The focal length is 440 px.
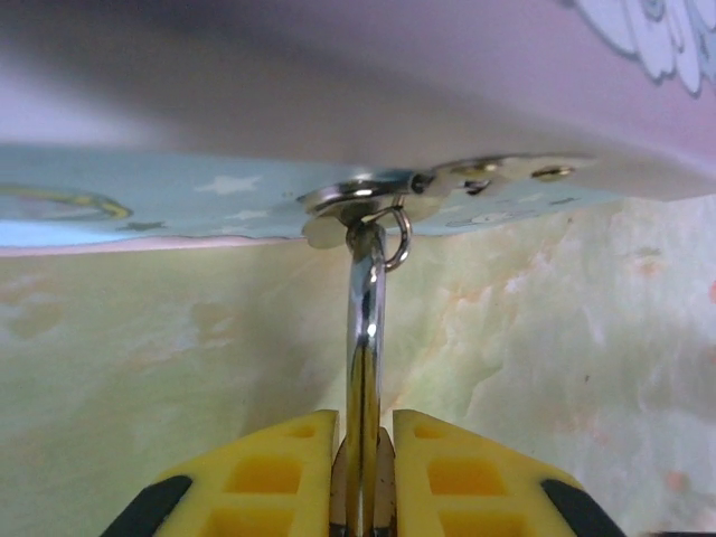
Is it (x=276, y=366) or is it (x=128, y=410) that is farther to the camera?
(x=276, y=366)

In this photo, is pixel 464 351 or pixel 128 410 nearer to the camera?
pixel 128 410

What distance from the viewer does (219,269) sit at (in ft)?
0.30

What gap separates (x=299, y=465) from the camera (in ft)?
0.23

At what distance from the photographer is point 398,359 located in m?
0.12

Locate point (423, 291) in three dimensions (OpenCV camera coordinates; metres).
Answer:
(0.020, 0.007, 0.132)

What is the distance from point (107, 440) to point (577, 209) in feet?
0.69

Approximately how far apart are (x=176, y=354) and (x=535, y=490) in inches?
2.58

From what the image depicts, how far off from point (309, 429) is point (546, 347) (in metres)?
0.13

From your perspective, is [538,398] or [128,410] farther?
[538,398]

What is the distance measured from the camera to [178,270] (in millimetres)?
86

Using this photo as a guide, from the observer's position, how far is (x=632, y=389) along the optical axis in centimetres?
23.0

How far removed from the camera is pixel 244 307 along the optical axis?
0.308ft

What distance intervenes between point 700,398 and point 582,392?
0.19m

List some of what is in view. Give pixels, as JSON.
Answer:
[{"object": "thin polished chrome shackle", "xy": [364, 324]}, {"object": "small bright metal hasp", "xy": [358, 196]}]

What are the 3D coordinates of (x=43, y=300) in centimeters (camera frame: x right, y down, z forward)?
(-5.1, 0.5, 7.1)

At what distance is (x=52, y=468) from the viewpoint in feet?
0.23

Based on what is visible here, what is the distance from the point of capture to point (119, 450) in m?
0.08
